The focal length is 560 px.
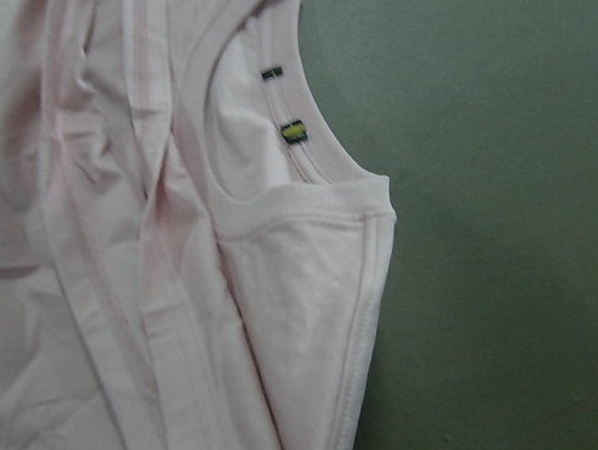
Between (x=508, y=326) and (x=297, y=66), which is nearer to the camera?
(x=508, y=326)

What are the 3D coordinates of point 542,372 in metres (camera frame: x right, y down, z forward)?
(0.118, 0.071, 0.284)

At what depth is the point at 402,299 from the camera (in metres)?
0.294

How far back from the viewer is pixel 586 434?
277 millimetres

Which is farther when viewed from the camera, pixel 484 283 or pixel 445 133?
pixel 445 133

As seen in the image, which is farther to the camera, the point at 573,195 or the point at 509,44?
the point at 509,44

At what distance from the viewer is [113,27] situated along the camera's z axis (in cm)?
33.2

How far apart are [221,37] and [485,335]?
21.9 centimetres

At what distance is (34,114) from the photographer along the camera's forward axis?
0.323 m

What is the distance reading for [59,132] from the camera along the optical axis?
0.317m

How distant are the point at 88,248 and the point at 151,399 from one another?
8.6 cm

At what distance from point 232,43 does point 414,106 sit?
113mm

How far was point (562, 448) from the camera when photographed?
276 mm

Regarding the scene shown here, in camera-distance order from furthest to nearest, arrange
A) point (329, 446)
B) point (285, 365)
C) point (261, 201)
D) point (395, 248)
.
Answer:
1. point (395, 248)
2. point (261, 201)
3. point (285, 365)
4. point (329, 446)

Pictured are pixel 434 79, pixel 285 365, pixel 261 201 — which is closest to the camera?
pixel 285 365

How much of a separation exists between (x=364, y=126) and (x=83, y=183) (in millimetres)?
161

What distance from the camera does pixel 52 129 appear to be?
1.036 feet

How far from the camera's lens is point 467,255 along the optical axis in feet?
0.980

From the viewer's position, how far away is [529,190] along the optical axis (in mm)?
306

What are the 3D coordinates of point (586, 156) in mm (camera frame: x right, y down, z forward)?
(154, -37, 310)

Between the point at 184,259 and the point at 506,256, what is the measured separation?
165 millimetres

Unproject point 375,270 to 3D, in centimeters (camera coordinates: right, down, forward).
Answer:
(3.4, 2.0, 25.8)

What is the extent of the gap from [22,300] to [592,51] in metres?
0.346
